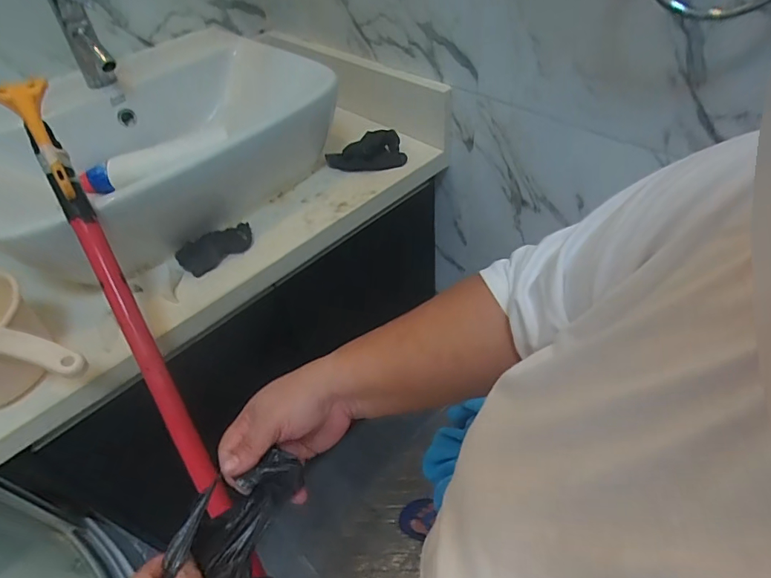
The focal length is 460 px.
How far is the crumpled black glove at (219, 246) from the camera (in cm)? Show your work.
Edge pixels: (180, 267), (250, 227)
True span: about 12.2 cm
Span in the image = sqrt((250 - 180)^2 + (267 - 227)^2) = 81 px
Distance = focal length * true span / span in the image = 460 * 12.2 / 81 = 69.3 cm
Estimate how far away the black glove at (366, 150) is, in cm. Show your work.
Edge pixels: (325, 158), (399, 147)
True span: about 13.5 cm
Span in the image = sqrt((399 - 325)^2 + (158 - 147)^2) = 75 px
Distance = focal length * true span / span in the image = 460 * 13.5 / 75 = 82.8 cm
